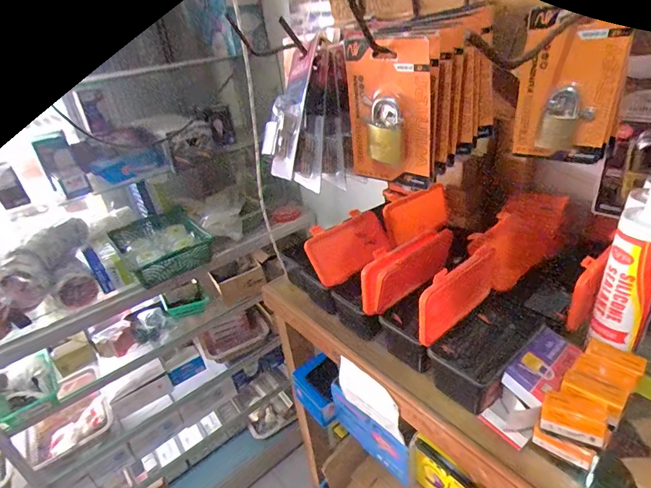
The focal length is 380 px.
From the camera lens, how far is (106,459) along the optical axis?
3.806 feet

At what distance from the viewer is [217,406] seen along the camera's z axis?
140.9 centimetres

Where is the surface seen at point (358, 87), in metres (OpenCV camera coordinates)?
(0.024, -0.116, 0.284)

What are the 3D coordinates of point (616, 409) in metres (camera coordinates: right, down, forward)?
(0.276, 0.157, 0.362)

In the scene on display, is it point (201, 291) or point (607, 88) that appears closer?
point (607, 88)

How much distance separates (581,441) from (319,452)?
73.3 centimetres

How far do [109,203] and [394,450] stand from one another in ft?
3.56

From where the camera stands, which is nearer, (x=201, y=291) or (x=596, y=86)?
(x=596, y=86)

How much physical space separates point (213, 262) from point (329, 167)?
88.7cm

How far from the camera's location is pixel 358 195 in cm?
120.4

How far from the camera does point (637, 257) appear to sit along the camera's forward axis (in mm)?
365

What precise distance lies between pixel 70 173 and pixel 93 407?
708mm

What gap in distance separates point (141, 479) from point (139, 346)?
0.61 meters

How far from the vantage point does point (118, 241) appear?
1.12 metres

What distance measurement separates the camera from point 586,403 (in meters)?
0.37

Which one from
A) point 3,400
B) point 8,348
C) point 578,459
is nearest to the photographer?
point 578,459

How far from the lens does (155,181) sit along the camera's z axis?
1.08 m

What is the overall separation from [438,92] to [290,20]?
31.10 inches

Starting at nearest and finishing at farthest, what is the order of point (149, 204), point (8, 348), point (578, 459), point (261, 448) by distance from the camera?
point (578, 459), point (8, 348), point (149, 204), point (261, 448)

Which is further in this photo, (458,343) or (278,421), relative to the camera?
(278,421)

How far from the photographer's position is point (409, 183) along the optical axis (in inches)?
11.95

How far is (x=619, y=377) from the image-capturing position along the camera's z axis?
381mm

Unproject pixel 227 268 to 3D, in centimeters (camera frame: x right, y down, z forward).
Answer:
(-30.8, 7.6, 119.2)
